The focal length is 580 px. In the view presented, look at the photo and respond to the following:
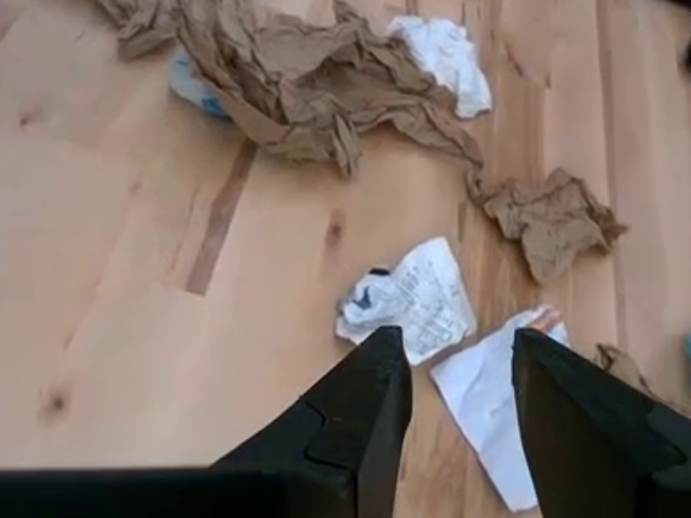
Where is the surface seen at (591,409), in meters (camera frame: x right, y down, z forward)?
(0.031, 0.019, 0.070)

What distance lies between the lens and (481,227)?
330 mm

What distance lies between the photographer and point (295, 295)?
280 millimetres

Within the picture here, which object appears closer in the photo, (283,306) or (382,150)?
(283,306)

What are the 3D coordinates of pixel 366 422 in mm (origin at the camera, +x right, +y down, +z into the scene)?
(3, 19, 69)

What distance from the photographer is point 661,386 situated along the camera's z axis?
31.1 centimetres

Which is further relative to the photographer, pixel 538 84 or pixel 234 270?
pixel 538 84

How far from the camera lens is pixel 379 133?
0.342 meters

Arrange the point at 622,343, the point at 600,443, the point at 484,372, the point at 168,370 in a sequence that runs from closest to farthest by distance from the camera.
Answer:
the point at 600,443 → the point at 168,370 → the point at 484,372 → the point at 622,343

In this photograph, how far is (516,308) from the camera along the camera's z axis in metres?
0.310

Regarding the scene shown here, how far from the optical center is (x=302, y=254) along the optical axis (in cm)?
29.2

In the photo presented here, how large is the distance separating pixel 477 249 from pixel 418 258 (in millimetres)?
47

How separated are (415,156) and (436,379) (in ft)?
0.443

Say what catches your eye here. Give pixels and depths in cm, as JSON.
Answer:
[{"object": "white scrap", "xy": [415, 295], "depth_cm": 28.2}]

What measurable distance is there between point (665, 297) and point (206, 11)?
30.7 centimetres

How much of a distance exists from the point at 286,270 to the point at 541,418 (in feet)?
0.685

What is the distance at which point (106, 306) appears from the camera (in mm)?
256

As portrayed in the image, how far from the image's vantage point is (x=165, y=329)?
258 mm
